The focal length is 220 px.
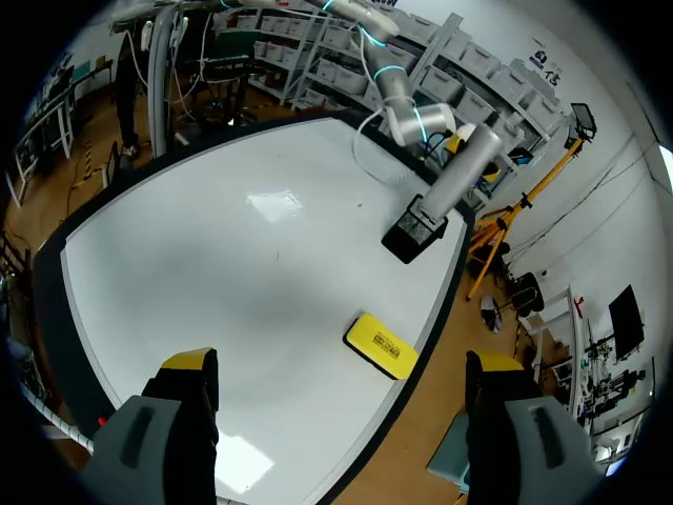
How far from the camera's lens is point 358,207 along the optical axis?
45.5cm

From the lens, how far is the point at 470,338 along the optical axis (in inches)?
56.38

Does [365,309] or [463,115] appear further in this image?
[463,115]

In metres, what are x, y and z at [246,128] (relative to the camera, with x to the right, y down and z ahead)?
(-0.250, -0.337, 0.472)

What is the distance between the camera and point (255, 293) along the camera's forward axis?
28.4 centimetres

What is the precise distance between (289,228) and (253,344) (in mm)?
196

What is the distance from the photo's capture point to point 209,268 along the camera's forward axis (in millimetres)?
274

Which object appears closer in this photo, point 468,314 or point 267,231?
point 267,231

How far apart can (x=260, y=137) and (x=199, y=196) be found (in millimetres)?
247

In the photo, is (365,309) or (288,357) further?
(365,309)

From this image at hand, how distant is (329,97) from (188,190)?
2311 millimetres

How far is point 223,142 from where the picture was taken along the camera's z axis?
1.364 feet

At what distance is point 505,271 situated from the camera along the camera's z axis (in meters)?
2.103

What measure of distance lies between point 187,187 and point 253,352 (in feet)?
1.028

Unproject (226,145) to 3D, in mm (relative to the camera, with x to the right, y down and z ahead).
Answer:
(-265, -257, 414)

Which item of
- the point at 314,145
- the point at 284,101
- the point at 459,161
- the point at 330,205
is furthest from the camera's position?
the point at 284,101

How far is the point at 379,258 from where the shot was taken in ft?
1.318

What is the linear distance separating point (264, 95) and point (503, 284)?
12.662 feet

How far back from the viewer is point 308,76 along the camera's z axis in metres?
1.875

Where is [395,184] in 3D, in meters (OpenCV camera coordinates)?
(0.147, -0.198, 0.569)

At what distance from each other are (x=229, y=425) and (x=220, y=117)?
2556 mm

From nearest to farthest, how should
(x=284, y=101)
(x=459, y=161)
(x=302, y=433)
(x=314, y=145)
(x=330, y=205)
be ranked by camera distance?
(x=302, y=433) < (x=459, y=161) < (x=330, y=205) < (x=314, y=145) < (x=284, y=101)

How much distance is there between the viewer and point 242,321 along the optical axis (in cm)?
25.7
